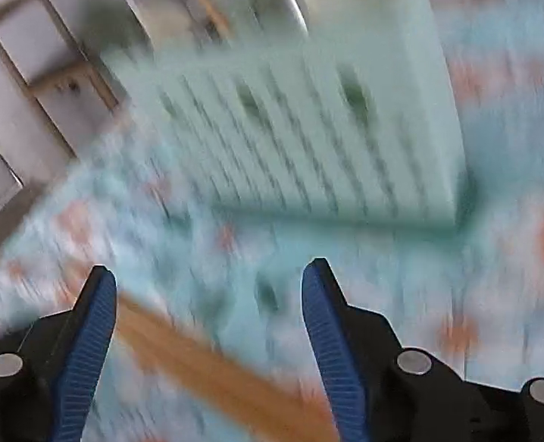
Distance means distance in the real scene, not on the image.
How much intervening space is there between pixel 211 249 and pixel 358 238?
10.0 cm

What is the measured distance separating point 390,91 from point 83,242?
0.880 feet

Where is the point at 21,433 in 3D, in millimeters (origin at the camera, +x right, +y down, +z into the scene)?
(-38, 35, 61)

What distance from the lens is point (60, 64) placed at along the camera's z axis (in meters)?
1.463

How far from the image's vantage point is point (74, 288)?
325 millimetres

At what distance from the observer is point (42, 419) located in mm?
65

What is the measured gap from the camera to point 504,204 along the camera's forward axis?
0.776 feet

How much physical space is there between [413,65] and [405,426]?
140mm

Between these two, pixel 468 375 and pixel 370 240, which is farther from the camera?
pixel 370 240

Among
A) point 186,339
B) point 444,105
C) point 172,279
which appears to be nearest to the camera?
point 444,105

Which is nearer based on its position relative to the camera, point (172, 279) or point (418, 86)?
point (418, 86)

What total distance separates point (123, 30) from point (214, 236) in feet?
0.491

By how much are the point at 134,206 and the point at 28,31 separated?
63.42 inches

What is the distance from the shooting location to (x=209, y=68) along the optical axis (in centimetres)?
21.6

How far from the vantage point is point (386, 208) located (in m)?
0.252

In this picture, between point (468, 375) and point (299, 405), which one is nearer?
point (468, 375)

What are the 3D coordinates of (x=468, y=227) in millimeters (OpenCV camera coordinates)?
(108, 6, 241)

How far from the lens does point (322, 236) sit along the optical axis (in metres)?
0.283

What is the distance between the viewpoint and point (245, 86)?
0.713ft

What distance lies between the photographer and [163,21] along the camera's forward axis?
0.949 ft

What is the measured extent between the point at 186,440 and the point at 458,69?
30.0cm

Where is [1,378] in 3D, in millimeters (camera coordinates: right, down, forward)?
(-44, 28, 66)

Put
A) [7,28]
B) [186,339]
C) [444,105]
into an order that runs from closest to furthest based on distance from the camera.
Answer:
[444,105]
[186,339]
[7,28]
